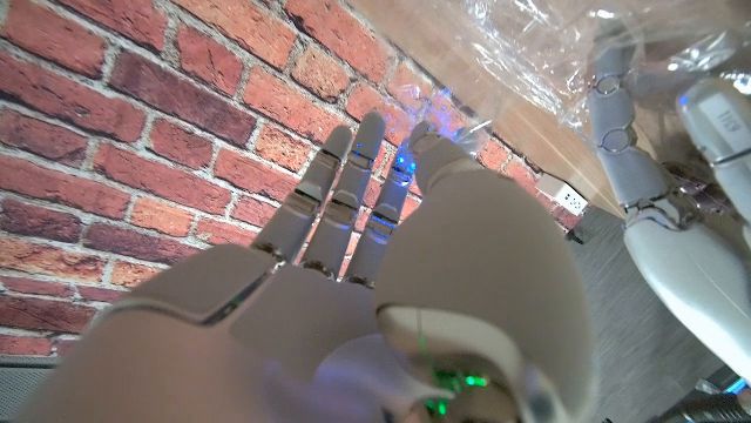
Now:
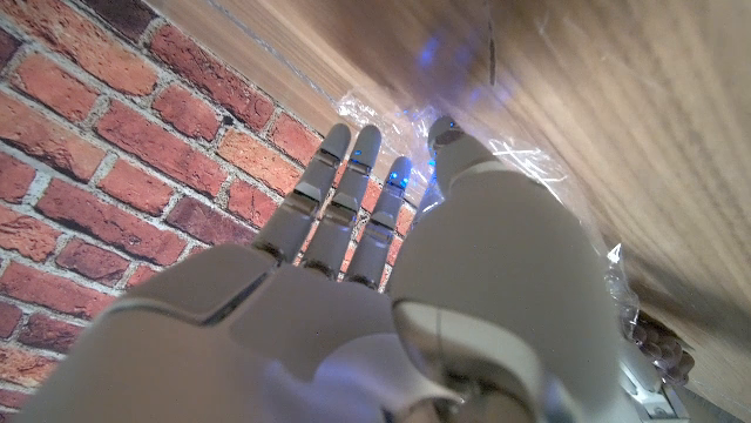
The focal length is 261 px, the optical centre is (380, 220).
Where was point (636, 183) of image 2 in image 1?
out of view
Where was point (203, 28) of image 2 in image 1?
out of view
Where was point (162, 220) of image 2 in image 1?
[106, 84]
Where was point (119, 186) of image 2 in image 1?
[30, 35]
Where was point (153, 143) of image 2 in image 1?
out of view
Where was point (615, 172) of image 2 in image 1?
out of view
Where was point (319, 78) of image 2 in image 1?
out of view
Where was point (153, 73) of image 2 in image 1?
out of view
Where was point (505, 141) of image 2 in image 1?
out of view
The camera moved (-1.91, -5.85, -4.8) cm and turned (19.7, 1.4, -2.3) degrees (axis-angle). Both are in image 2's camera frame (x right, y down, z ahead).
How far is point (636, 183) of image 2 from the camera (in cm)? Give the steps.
In image 1: out of view, so can't triangulate
Depth by eye ≈ 10.8 cm
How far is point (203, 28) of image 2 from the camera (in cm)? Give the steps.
In image 1: out of view, so can't triangulate
Depth by eye ≈ 31.8 cm
